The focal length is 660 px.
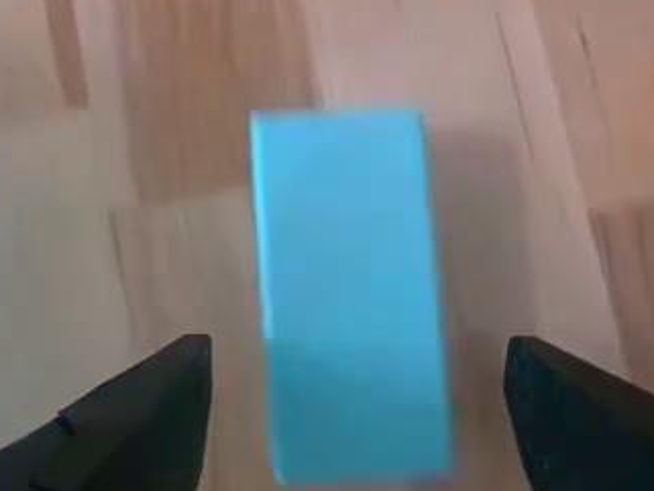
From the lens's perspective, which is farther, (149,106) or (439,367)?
(149,106)

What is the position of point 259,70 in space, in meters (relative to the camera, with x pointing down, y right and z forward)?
(-0.034, -0.013, 0.128)

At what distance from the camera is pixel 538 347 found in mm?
102

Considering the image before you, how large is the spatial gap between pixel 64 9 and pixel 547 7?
9.5 centimetres

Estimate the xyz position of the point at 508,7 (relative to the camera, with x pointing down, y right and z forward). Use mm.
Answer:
(-47, 35, 130)

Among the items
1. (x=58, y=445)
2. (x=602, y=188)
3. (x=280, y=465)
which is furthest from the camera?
(x=602, y=188)

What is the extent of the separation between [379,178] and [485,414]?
0.158 feet

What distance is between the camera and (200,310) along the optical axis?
0.403 ft

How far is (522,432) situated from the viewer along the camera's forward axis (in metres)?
0.101

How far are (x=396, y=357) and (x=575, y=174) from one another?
0.170 ft

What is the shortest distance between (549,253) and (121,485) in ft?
0.294

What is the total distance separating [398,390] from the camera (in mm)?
106

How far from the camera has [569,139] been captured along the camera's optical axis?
127 millimetres

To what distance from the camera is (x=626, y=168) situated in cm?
12.7

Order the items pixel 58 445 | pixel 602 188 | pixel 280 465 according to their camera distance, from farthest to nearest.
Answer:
1. pixel 602 188
2. pixel 280 465
3. pixel 58 445

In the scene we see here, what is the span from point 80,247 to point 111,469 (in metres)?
0.070

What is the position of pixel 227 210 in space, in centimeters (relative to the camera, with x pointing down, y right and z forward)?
(-0.7, -1.9, 12.5)

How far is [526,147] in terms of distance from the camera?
0.417ft

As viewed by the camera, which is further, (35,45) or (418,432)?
(35,45)

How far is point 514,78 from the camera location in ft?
0.422

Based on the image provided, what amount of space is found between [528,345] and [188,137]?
0.072 metres

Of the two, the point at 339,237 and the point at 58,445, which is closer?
the point at 58,445

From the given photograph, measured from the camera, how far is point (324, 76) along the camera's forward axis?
0.421 feet
